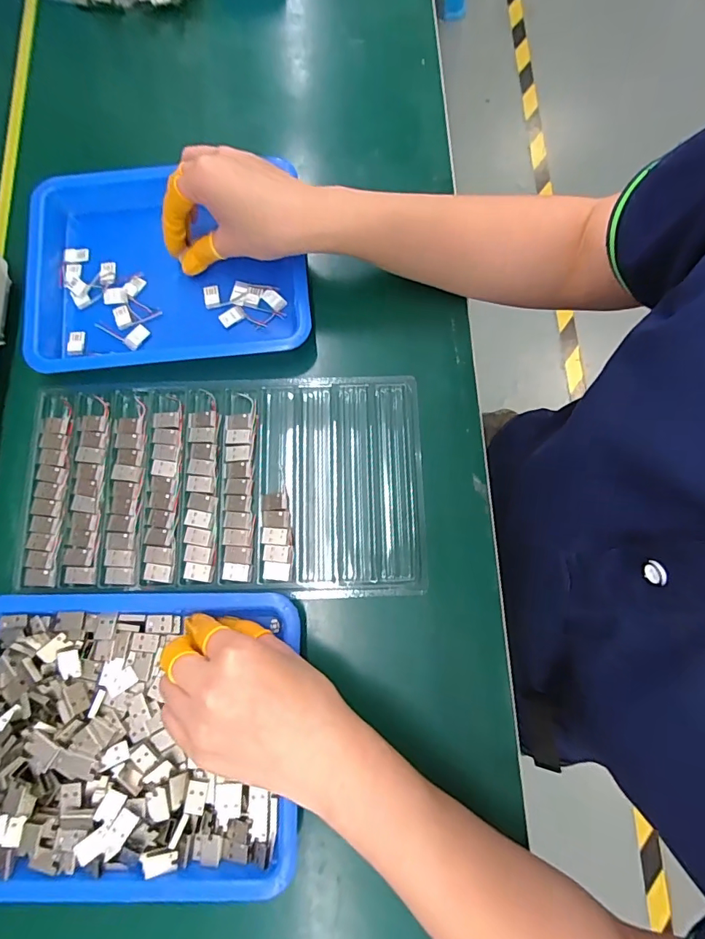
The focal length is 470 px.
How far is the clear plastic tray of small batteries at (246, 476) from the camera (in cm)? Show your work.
Edge pixels: (24, 494), (424, 494)
True size ≈ 29.7 cm
Size in the image = 424 - 24 = 400 px
Distance from the camera = focal length · true size / size in the image = 470 · 29.7 / 400 = 34.9 cm
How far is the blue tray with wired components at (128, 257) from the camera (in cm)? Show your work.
Edge pixels: (24, 275), (307, 273)
True size ≈ 22.9 cm
Size in the image = √((307 - 24)² + (275 - 273)²) = 283 px
Distance from the camera = focal length · true size / size in the image = 470 · 22.9 / 283 = 38.0 cm
